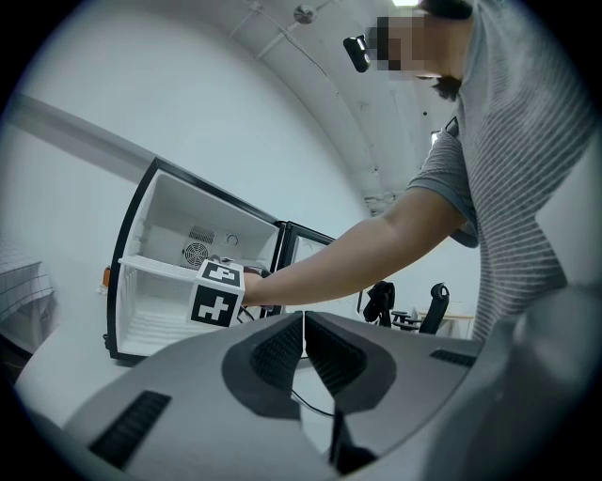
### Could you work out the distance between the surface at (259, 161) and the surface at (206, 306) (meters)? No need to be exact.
Approximately 1.1 m.

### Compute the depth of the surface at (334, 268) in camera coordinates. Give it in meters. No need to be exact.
Close to 0.2 m.

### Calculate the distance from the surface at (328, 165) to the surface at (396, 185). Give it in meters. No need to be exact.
1.9 m or so.

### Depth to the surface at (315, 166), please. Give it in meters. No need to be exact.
I'd estimate 1.6 m.

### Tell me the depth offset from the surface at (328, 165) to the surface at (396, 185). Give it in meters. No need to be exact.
The gap is 0.8 m.

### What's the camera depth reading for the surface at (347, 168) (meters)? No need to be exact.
Estimated at 2.4 m.

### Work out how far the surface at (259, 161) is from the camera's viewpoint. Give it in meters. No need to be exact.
Close to 1.0 m.

